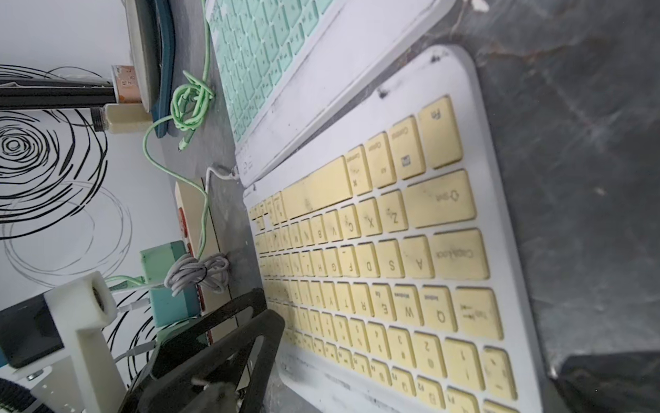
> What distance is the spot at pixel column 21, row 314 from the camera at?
22.2 cm.
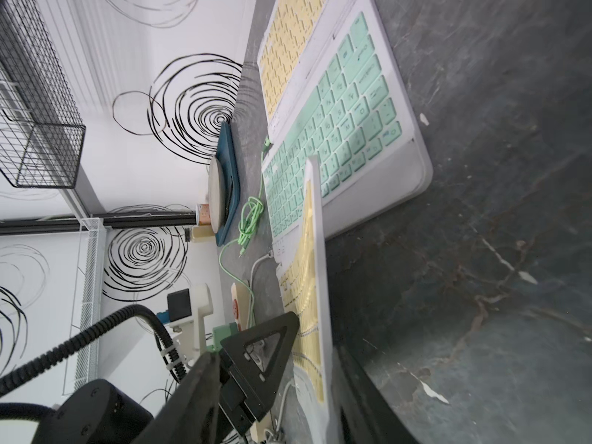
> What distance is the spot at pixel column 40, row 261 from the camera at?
69.3 cm.
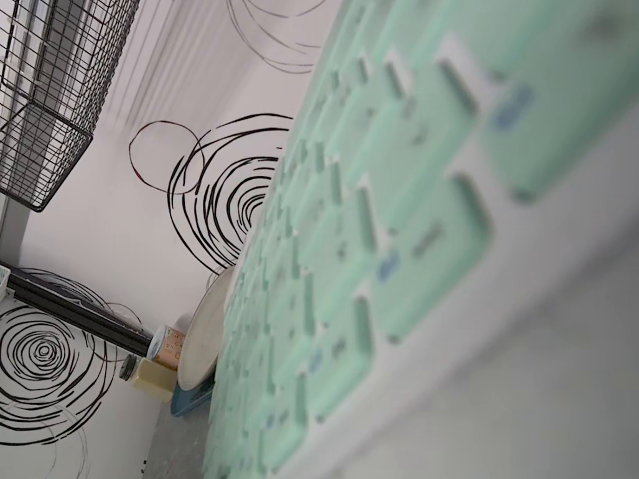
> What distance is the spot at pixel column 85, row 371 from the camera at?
74.2 cm.
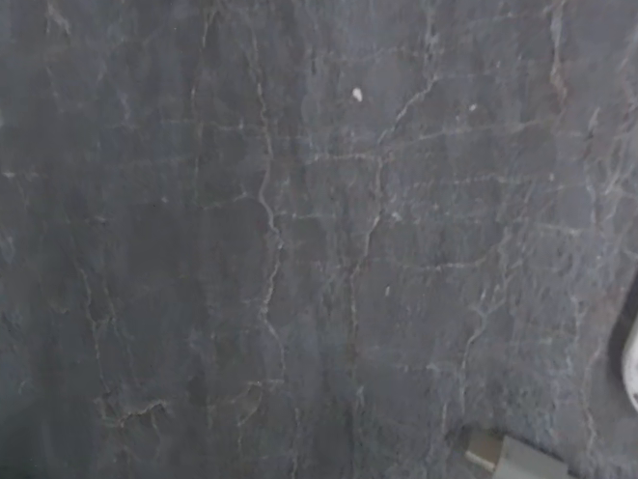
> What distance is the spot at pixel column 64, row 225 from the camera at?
19.1 cm.
